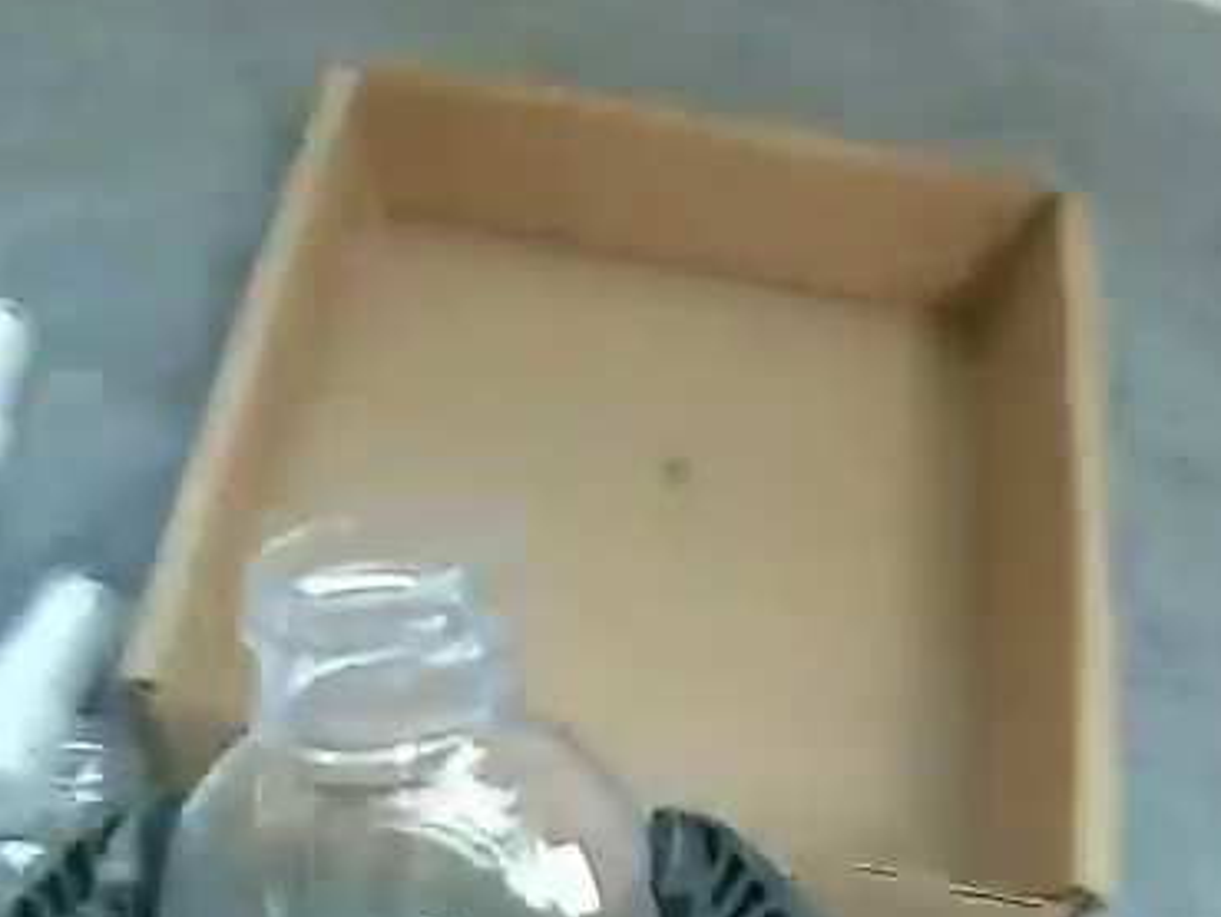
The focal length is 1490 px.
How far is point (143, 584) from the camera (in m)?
0.289
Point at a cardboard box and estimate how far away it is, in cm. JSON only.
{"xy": [769, 372], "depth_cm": 32.3}
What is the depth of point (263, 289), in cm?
27.7
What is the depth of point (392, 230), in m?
0.339
